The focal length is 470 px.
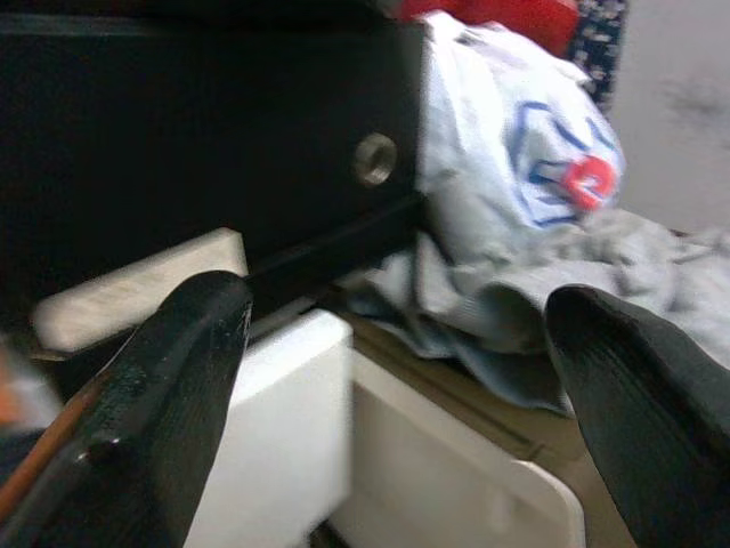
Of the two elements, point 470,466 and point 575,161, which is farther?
point 575,161

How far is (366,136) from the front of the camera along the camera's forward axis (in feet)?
0.827

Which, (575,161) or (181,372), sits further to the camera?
(575,161)

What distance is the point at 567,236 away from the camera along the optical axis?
298 mm

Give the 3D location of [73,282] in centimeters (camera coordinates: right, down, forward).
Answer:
(-10.9, 0.4, 17.3)

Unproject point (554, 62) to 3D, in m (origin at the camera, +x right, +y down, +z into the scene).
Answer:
(0.165, -0.186, 0.409)

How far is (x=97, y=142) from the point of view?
0.162 meters

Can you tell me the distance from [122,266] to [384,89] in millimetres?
157

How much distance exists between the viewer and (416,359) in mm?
267

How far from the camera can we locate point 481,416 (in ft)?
0.769

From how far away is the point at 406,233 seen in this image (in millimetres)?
301

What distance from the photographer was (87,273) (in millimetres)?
175

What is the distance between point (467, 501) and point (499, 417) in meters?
0.053

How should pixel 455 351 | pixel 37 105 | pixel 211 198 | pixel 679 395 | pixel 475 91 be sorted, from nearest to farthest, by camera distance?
pixel 679 395
pixel 37 105
pixel 211 198
pixel 455 351
pixel 475 91

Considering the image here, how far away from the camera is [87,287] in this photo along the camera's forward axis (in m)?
0.177

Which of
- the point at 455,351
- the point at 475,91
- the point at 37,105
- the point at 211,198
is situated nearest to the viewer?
the point at 37,105

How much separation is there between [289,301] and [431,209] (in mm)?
112

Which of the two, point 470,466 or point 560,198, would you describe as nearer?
point 470,466

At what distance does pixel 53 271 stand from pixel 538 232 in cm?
28.7

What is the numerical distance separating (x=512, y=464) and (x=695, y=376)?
17.0 centimetres

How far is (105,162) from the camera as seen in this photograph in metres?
0.166

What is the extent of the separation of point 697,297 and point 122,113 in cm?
34.5

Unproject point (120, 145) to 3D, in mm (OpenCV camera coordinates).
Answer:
(-89, -46, 167)
